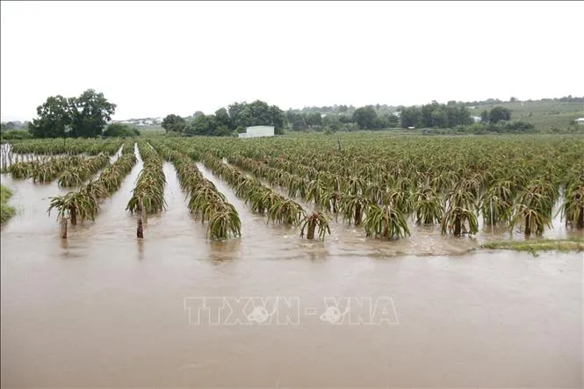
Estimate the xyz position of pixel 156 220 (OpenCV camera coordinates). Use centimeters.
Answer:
(-325, 63, 1127)

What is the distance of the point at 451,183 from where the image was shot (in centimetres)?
1497

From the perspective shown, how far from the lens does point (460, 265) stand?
7.59 m

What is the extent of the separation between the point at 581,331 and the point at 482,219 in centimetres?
613

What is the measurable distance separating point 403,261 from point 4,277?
571 centimetres

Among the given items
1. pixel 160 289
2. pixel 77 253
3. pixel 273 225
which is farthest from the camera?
pixel 273 225

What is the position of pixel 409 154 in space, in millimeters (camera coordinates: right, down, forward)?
(5748, -1930, 22922)

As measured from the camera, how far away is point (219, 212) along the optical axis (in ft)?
30.9

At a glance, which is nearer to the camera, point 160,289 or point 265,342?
point 265,342

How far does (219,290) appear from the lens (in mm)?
6539

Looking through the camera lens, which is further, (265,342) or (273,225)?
(273,225)

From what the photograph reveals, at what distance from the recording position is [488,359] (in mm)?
4656

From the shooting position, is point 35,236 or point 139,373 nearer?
point 139,373

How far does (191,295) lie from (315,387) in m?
2.61

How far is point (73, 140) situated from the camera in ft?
135

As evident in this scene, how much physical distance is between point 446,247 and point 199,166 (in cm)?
1955

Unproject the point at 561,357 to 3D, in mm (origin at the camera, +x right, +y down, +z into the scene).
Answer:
(2691, 1630, 4684)

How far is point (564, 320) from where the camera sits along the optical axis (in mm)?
5543

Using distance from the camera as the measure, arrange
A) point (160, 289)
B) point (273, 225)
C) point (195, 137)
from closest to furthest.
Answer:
1. point (160, 289)
2. point (273, 225)
3. point (195, 137)

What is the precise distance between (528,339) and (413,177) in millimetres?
10595

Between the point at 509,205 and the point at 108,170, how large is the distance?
13.5 metres

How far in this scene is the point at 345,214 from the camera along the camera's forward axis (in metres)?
10.6

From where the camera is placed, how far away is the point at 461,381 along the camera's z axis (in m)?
4.31
